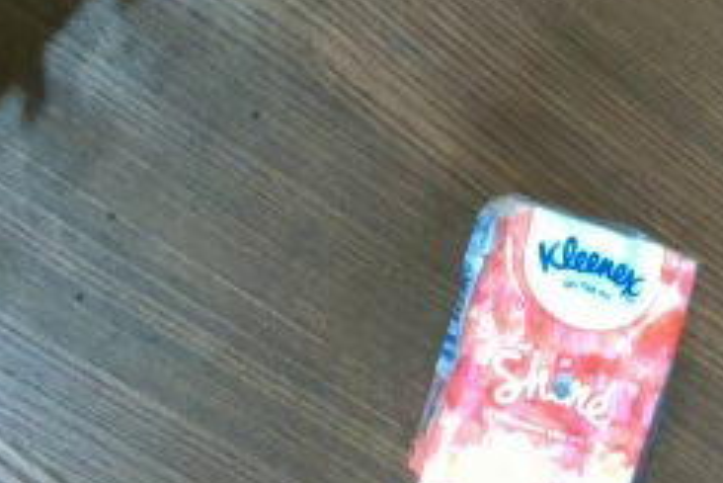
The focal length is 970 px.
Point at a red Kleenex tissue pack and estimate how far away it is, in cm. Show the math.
Pixel: (579, 288)
Endpoints: (450, 339), (660, 402)
Size in pixels = √((660 − 450)² + (402 − 339)²) = 219 px
Actual size ≈ 5.4 cm
Distance = focal length × actual size / size in pixels = 970 × 5.4 / 219 = 23.9 cm
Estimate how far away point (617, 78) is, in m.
0.27
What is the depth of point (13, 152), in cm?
24.7
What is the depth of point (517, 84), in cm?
26.5
